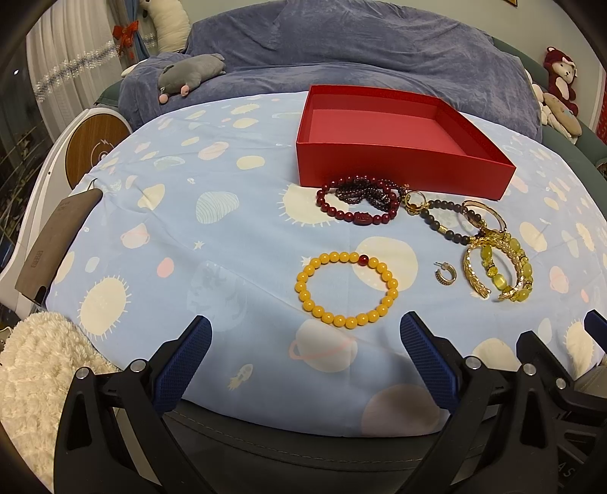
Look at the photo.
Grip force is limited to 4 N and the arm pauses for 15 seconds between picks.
**Question:** Looking at this photo, is the open red box at pixel (x=401, y=140) or the pale blue planet-print sheet at pixel (x=189, y=236) farther from where the picture was taken?
**Answer:** The open red box

**Question:** Looking at this photo, what's the depth of the point at (x=304, y=377)?
**Answer:** About 11.7 cm

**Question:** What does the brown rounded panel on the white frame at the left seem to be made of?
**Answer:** It seems to be made of wood.

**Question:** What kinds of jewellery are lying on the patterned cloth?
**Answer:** Beaded bracelets, gold bangles and a small hoop

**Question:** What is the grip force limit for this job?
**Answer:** 4 N

**Question:** Which is further into the scene, the point at (x=389, y=299) or the point at (x=327, y=249)?
**Answer:** The point at (x=327, y=249)

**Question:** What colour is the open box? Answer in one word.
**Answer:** Red

